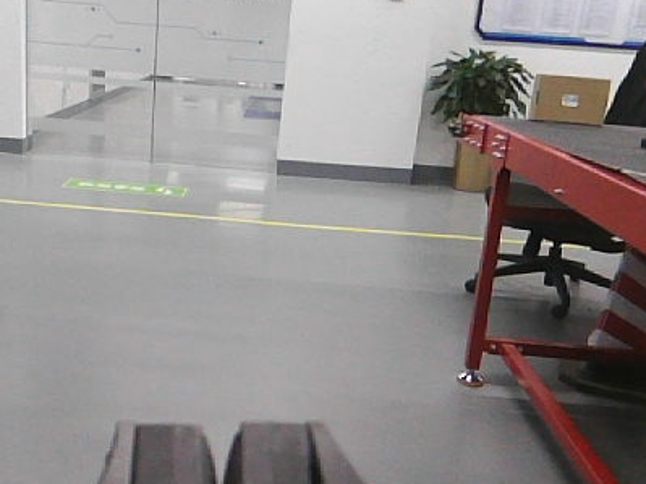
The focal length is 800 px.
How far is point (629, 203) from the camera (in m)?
1.412
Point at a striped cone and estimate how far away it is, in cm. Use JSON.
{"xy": [632, 322], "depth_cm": 231.3}
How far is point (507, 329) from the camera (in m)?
2.833
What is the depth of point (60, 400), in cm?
211.6
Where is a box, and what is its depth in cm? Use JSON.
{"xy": [564, 99], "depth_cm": 256.7}
